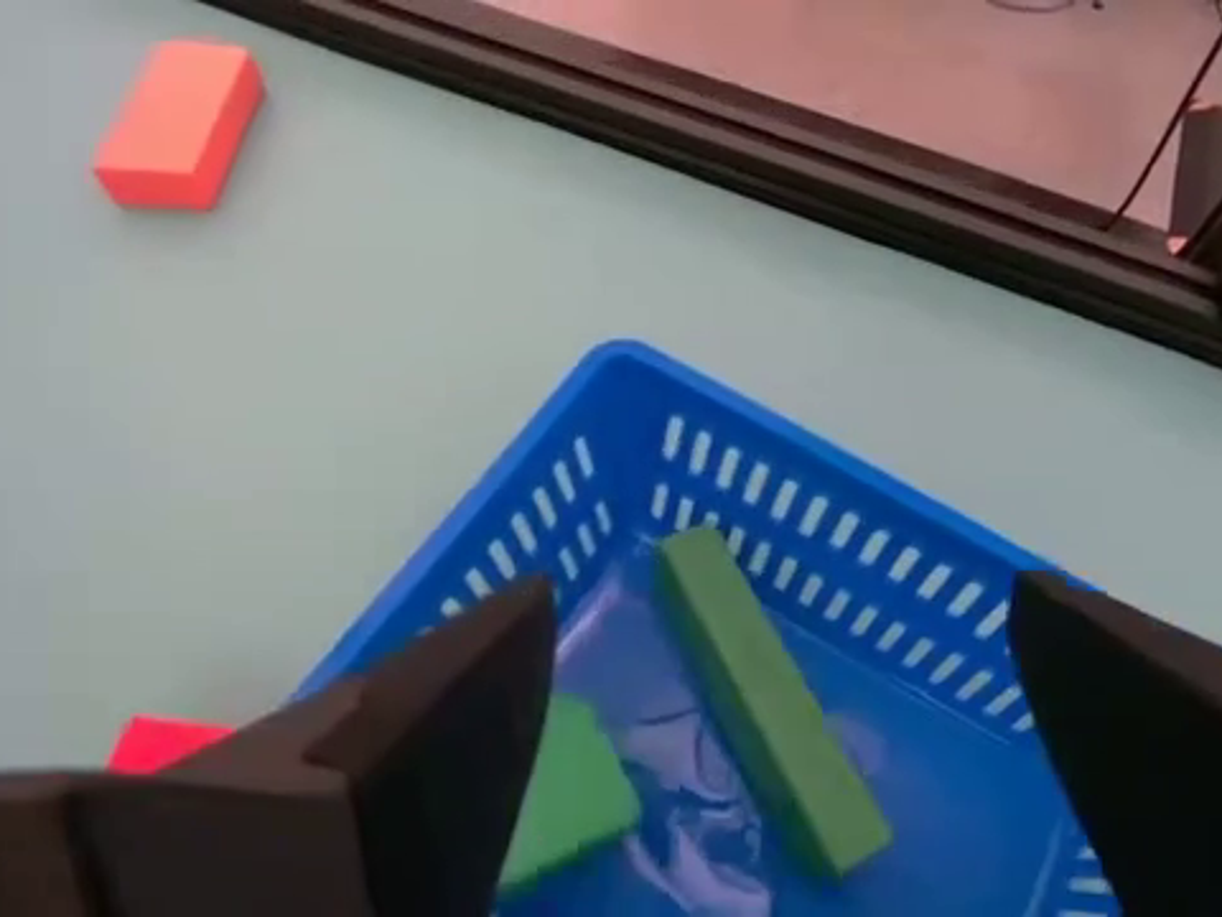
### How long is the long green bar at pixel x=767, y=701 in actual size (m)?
About 0.074 m, I think.

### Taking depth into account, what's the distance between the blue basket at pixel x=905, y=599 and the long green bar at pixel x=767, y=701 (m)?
I'd say 0.036 m.

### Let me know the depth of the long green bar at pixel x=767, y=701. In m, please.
Roughly 0.166 m.

